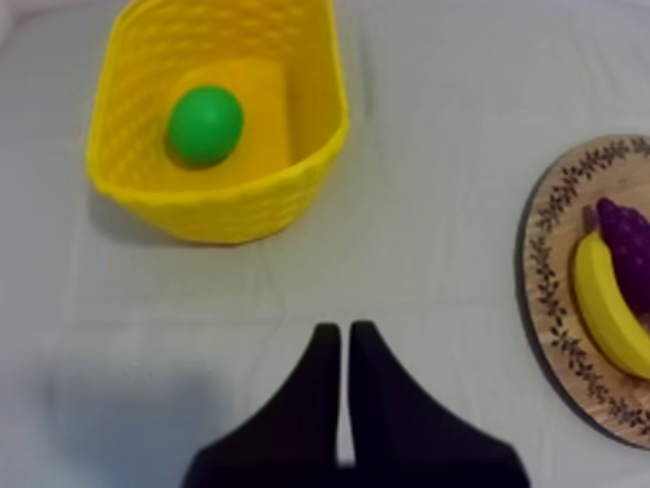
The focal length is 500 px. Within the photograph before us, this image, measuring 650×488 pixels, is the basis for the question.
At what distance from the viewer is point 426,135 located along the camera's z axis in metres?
0.475

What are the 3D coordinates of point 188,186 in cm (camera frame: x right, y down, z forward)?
(-12.4, -5.2, 44.3)

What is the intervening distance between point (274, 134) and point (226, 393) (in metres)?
0.240

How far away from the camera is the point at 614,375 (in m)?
0.377

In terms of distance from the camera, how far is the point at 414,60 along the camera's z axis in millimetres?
509

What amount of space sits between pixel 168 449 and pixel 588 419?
1.162 feet

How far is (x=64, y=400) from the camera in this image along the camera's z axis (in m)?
0.379

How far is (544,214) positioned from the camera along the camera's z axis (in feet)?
1.414

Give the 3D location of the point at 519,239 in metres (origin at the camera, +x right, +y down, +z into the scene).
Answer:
(0.177, -0.004, 0.435)

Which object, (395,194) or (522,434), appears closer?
(522,434)

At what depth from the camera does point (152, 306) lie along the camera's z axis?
1.354 feet

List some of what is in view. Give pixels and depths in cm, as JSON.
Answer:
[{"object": "yellow basket", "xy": [225, 214], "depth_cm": 35.0}, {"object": "pear", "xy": [205, 125], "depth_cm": 40.9}]

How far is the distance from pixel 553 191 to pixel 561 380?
0.177 m

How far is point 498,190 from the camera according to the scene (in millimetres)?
454

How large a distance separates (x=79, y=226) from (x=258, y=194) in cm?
22.0

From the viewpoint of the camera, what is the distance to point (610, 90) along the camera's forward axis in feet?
1.639

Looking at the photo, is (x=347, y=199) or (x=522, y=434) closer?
(x=522, y=434)
